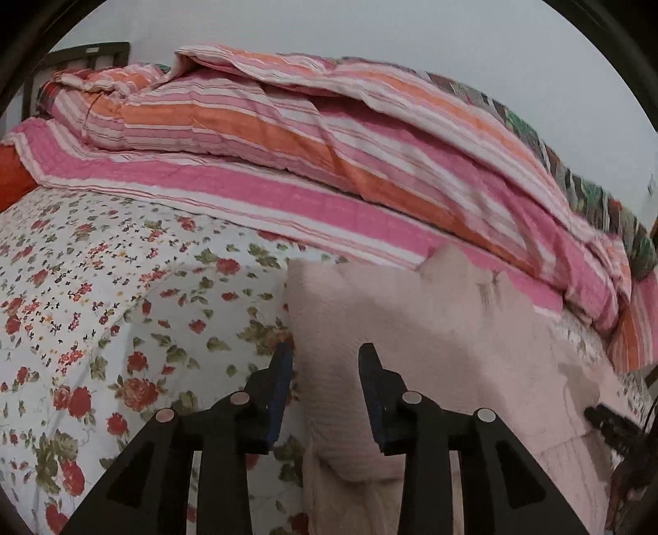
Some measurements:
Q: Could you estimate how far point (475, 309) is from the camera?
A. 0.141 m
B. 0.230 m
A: B. 0.230 m
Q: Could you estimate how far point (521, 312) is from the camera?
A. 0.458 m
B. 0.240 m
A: B. 0.240 m
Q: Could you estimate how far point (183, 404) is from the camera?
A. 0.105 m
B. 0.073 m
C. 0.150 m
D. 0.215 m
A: A. 0.105 m
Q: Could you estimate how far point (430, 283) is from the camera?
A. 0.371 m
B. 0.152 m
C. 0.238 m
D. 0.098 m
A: C. 0.238 m
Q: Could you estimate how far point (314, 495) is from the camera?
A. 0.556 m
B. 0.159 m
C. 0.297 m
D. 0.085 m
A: D. 0.085 m
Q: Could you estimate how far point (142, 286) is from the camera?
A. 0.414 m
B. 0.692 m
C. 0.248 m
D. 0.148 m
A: D. 0.148 m
